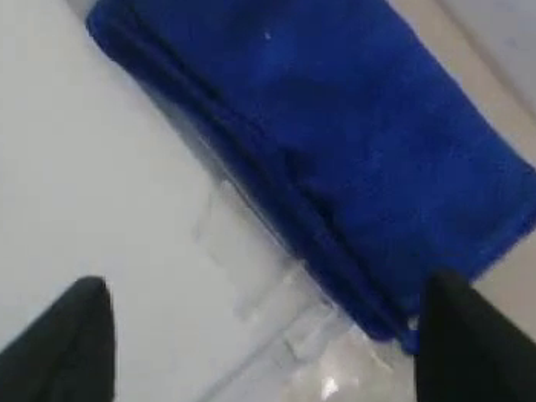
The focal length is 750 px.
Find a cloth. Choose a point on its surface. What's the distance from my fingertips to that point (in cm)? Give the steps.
Where the fingertips would meet: pixel (267, 328), depth ≈ 12.0 cm
Cloth: pixel (311, 106), depth ≈ 21.5 cm
Forward = object depth - fingertip depth = 21.5 - 12.0 = 9.5 cm
Right of the fingertips ≈ 1.2 cm
Down from the fingertips ≈ -3.8 cm
Total distance = √(forward² + right² + down²) = √(9.5² + 1.2² + (-3.8)²) = 10.3 cm
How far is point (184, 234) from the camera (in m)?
0.231
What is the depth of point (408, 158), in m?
0.218
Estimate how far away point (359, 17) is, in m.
0.225
